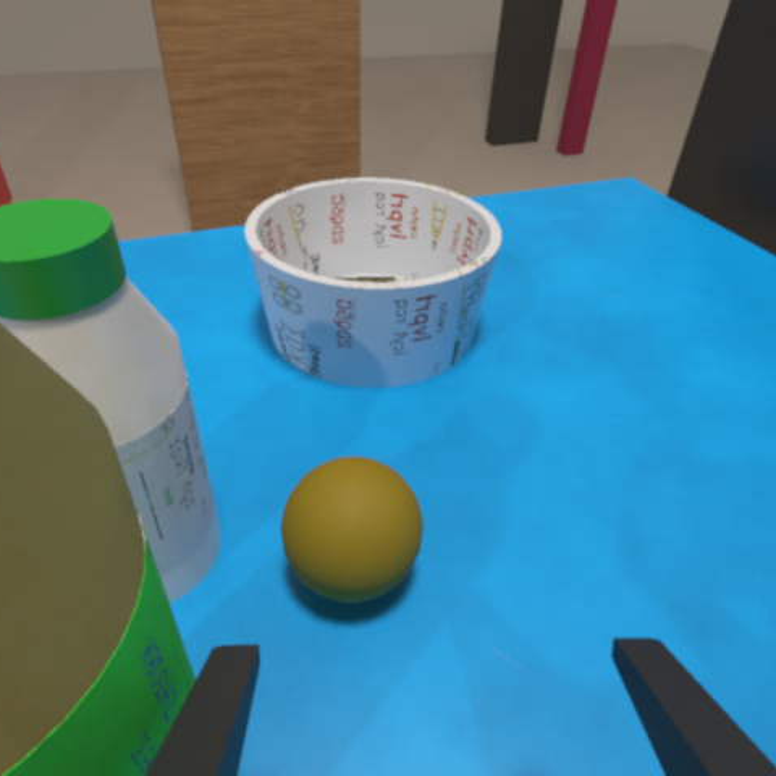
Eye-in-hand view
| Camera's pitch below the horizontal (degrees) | 39° |
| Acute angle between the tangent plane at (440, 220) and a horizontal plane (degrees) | 83° |
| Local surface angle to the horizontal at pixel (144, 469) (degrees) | 90° |
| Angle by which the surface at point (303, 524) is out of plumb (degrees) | 39° |
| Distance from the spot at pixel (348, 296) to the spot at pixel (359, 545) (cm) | 10.1 centimetres |
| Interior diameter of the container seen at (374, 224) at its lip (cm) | 10.0 centimetres |
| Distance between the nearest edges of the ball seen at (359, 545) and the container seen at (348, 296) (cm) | 6.6 centimetres |
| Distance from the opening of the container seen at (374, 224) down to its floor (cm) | 4.8 centimetres |
